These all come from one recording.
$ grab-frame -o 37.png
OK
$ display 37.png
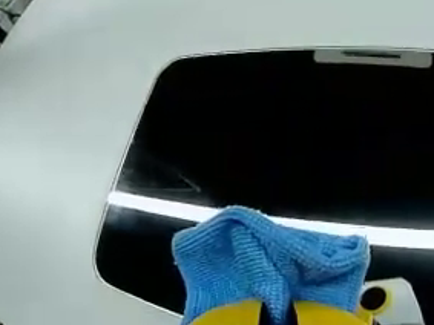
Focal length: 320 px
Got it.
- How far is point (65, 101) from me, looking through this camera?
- about 28.8 cm
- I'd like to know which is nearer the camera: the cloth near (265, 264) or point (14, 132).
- the cloth near (265, 264)
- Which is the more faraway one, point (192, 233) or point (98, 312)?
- point (98, 312)
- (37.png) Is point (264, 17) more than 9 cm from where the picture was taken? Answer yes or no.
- yes
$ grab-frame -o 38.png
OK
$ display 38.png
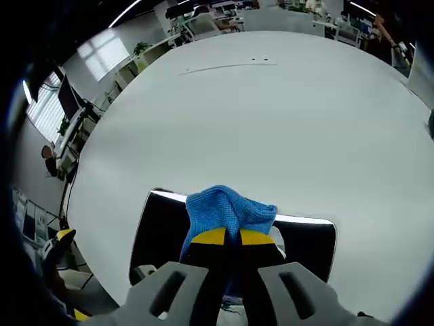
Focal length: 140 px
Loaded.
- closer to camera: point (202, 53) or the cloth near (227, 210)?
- the cloth near (227, 210)
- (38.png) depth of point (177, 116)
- about 24.6 cm
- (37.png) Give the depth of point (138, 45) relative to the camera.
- about 26.9 cm
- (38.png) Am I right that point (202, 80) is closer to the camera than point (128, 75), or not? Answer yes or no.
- yes
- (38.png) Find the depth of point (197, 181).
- about 17.1 cm
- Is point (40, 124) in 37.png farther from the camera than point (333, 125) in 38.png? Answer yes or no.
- yes
